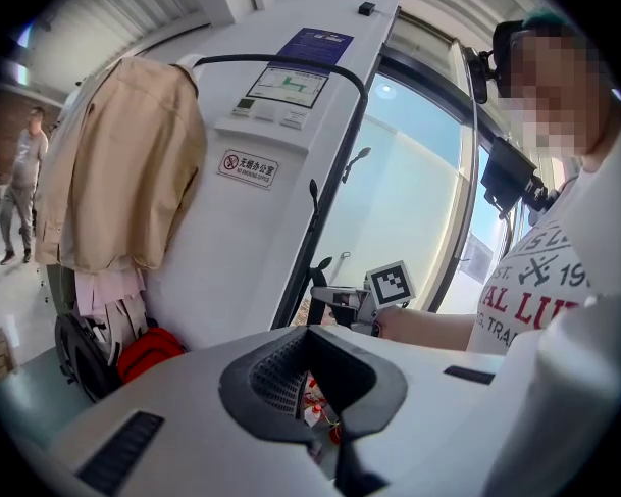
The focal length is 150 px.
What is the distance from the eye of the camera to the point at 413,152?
0.862 m

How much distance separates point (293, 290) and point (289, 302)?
0.110 feet

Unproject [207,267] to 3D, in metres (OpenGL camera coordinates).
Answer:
(-0.446, -0.083, -0.589)

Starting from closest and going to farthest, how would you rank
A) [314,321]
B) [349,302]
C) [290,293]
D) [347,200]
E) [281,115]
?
[349,302] < [314,321] < [290,293] < [281,115] < [347,200]

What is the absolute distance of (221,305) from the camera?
1.982 feet

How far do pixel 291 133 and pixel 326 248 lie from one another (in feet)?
2.077

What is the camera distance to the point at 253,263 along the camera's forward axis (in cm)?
58.8

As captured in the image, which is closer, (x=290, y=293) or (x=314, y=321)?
(x=314, y=321)

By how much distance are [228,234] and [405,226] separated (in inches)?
39.89

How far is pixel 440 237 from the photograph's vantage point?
0.922m

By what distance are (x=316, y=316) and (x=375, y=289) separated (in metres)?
0.145

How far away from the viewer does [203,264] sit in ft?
1.929

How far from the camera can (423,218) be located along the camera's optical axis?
0.910m

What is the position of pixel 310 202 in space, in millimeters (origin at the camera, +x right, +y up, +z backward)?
(0, 166, -543)

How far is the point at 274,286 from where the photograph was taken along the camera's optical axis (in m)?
0.574

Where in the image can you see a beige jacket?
[122,163]

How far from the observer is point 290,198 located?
541mm

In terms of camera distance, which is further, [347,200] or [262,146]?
[347,200]
